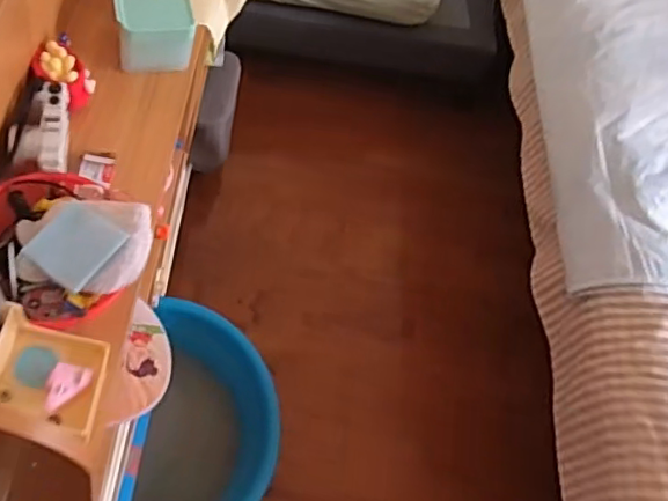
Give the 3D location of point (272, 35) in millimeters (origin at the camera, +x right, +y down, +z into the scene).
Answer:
(-169, -582, 1805)

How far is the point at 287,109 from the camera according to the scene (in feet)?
6.04

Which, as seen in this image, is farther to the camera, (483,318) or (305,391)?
(483,318)

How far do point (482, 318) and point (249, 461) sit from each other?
2.524 feet

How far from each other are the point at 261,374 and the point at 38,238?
73.9cm

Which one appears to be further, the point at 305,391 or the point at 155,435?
the point at 305,391

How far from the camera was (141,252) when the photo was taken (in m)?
0.62

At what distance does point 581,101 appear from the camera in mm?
1481

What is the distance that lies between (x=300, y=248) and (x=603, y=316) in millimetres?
670

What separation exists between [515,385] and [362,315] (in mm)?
386

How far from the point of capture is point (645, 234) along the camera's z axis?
1323 mm

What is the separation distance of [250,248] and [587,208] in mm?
711

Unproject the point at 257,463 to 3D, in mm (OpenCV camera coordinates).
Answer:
(-150, 375, 1282)

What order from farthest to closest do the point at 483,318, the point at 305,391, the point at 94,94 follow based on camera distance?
the point at 483,318
the point at 305,391
the point at 94,94

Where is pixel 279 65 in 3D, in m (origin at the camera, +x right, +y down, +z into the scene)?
(-0.154, -0.508, 1.842)

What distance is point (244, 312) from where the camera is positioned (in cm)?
158.1

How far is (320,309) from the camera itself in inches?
64.71

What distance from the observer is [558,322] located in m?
1.35

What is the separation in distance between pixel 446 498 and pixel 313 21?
117.1 centimetres

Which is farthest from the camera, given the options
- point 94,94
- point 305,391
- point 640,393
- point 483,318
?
point 483,318

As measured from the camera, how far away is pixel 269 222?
1711mm

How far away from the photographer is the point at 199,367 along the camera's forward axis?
4.263 ft
